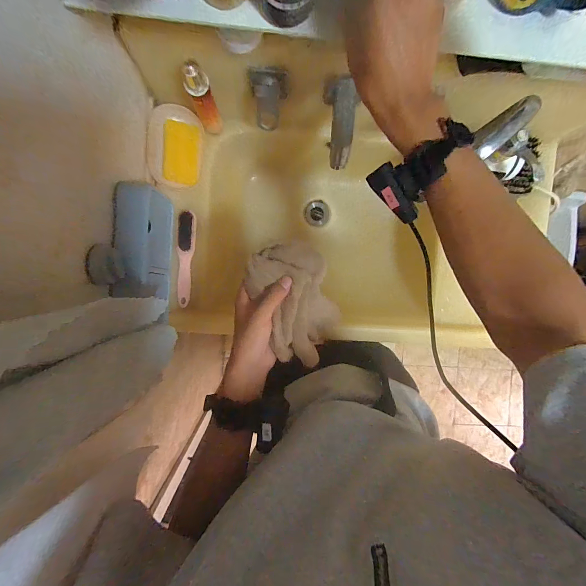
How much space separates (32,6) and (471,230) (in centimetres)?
46.4

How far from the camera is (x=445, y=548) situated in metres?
0.209

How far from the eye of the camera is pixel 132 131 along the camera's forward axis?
1.579ft

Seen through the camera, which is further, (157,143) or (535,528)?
(157,143)

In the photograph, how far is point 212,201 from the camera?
62.6 cm

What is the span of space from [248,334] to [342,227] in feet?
1.664

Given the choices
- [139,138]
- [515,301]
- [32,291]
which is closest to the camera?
[515,301]

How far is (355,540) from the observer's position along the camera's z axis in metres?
0.233

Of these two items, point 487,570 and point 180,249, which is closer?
point 487,570

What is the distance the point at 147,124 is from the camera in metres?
0.523

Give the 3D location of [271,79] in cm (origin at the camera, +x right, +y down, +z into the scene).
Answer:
(-3.5, -34.3, 49.6)

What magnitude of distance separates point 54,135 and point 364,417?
1.601 ft

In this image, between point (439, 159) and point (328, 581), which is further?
point (439, 159)

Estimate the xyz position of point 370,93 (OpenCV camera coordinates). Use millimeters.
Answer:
(76, -194, 301)

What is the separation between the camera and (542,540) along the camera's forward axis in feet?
0.624

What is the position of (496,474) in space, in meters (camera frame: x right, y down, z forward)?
(0.178, 0.158, 0.258)

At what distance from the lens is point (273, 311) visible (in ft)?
1.221

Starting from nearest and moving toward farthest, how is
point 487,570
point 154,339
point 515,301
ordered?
point 487,570
point 515,301
point 154,339

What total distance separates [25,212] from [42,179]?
4.1 centimetres

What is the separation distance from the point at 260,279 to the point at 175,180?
328 millimetres

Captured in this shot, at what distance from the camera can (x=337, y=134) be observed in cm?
50.1

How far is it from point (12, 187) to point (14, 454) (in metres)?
0.236

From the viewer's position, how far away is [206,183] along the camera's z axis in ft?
1.987
